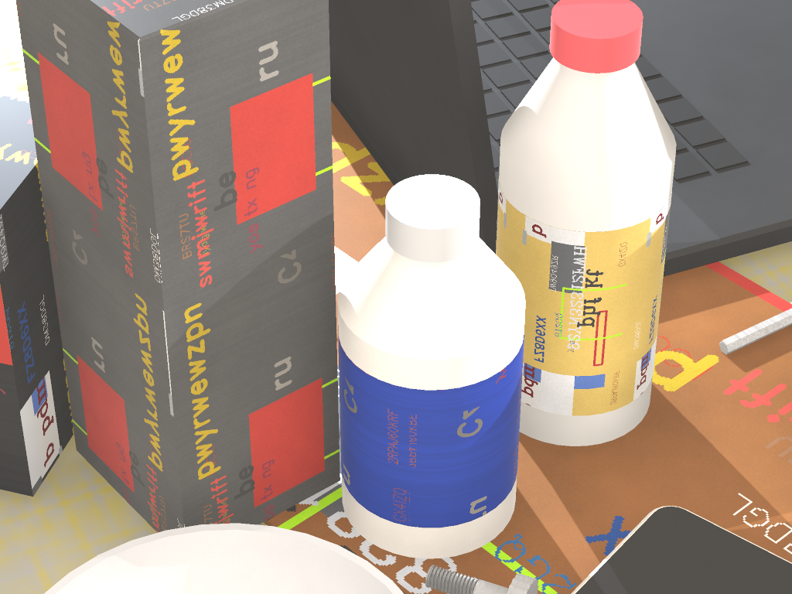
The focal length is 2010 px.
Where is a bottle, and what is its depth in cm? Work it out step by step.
Pixel: (430, 377)
Edges: (339, 366), (522, 366)
Span in the image = 522 - 339 = 183 px
Physical span: about 6.1 cm
Depth = focal length * physical span / span in the image = 2010 * 6.1 / 183 = 67.0 cm
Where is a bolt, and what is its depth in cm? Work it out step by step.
Pixel: (475, 585)
Edges: (426, 577), (538, 588)
Span in the image = sqrt((538 - 426)^2 + (588 - 577)^2) = 113 px
Physical span: about 3.7 cm
Depth = focal length * physical span / span in the image = 2010 * 3.7 / 113 = 65.8 cm
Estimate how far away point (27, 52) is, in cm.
62.7
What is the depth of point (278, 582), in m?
0.663
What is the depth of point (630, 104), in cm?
66.5
